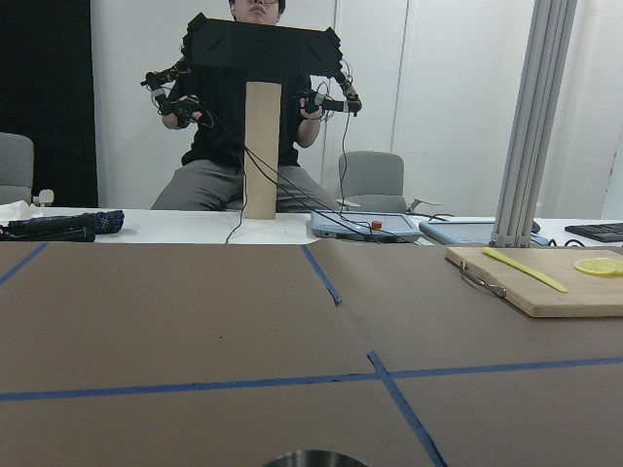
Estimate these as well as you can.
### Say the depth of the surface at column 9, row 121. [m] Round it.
~2.1 m

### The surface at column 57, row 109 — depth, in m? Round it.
~2.2 m

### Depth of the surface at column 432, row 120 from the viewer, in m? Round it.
~2.8 m

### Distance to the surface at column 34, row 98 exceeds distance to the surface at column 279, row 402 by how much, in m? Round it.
~1.8 m

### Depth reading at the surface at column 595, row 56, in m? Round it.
~2.4 m

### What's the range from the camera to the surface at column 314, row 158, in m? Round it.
~2.7 m

